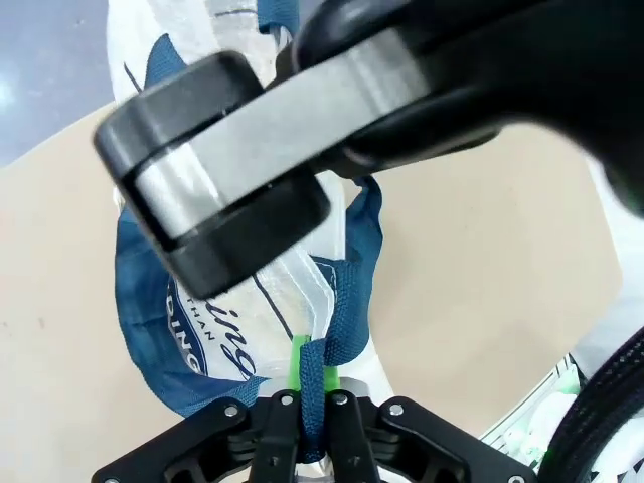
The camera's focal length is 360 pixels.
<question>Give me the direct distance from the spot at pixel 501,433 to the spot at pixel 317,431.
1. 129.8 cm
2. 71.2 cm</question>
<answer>2</answer>
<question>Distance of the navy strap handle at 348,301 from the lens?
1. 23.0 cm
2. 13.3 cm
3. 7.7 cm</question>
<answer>2</answer>
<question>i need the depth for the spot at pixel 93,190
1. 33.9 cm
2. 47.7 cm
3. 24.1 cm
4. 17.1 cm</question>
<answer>1</answer>
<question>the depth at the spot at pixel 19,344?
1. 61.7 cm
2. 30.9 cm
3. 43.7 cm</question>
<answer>2</answer>
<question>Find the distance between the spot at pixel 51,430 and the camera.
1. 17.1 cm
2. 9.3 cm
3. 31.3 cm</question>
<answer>3</answer>
